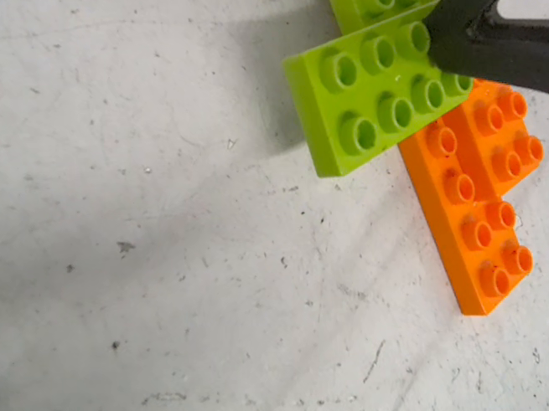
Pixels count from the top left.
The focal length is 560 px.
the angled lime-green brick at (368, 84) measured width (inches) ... 1.2
